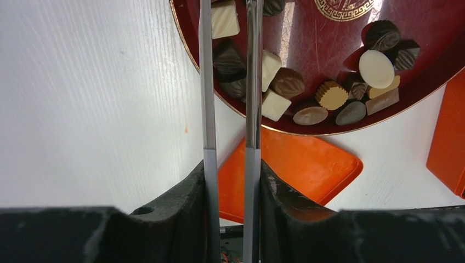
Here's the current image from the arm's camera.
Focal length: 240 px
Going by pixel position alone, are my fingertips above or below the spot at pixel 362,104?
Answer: below
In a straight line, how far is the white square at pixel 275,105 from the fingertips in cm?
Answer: 11.4
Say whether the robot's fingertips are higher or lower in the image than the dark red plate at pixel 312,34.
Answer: lower
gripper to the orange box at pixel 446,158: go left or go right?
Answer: right
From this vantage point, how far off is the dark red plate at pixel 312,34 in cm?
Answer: 22.1
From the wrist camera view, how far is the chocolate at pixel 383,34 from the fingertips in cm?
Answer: 18.5
